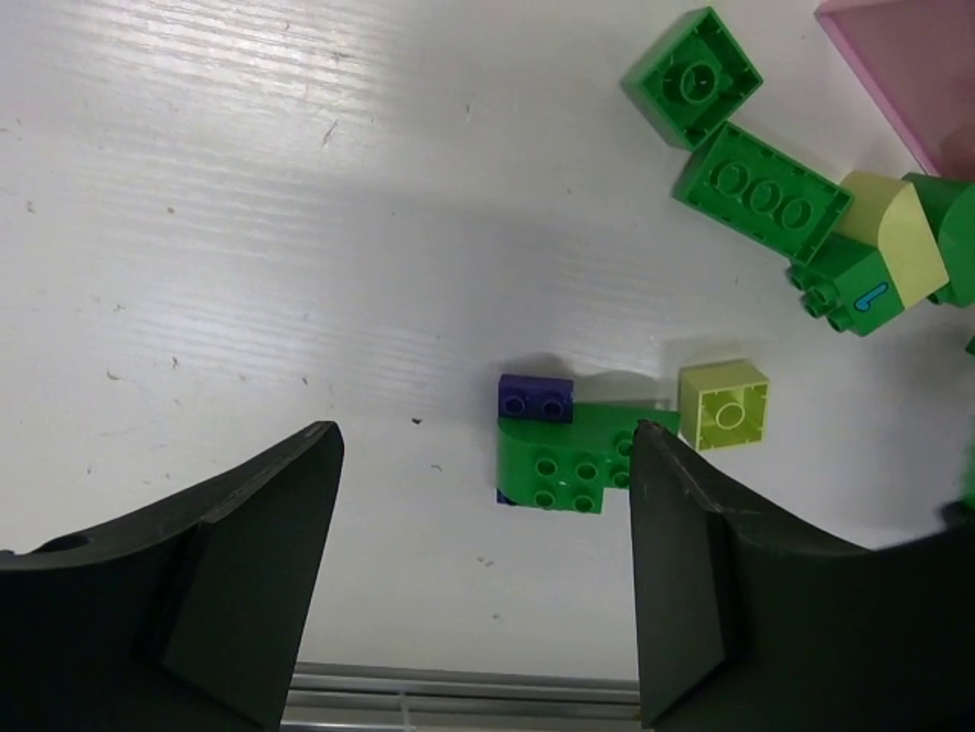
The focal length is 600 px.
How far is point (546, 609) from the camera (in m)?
0.326
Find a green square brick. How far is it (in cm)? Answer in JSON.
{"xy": [693, 77], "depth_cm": 19.8}
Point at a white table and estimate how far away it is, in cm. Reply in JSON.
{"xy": [229, 229], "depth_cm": 22.2}
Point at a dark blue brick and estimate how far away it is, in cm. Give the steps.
Pixel: (533, 400)
Edge pixels: (499, 395), (572, 401)
Size in the image = √((572 - 499)² + (401 - 395)²) = 73 px
Real size ≈ 3.1 cm
Distance from the camera = focal length × real size / size in the image = 600 × 3.1 / 73 = 25.5 cm
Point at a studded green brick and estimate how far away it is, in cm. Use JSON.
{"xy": [567, 465], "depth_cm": 24.0}
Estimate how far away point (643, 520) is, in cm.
12.9
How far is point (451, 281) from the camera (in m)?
0.240
